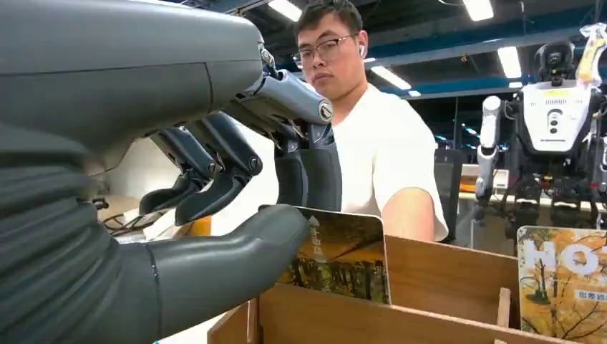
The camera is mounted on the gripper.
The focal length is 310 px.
Work out how far pixel (558, 52) is from the camera's viewpoint. Answer in centimetres.
Answer: Close to 167 cm.
Farther one, pixel (327, 42) or pixel (517, 219)?
Answer: Farther: pixel (517, 219)
Estimate the distance that separates pixel (517, 219) and pixel (327, 42). Answer in centimetres.
Answer: Roughly 164 cm.
Tell me the distance from the viewpoint to pixel (146, 227). Answer in centimetres.
Answer: The depth is 68 cm.
Measure pixel (558, 52) to pixel (146, 227), straight line. Answer in centimetres.
Answer: approx 215 cm
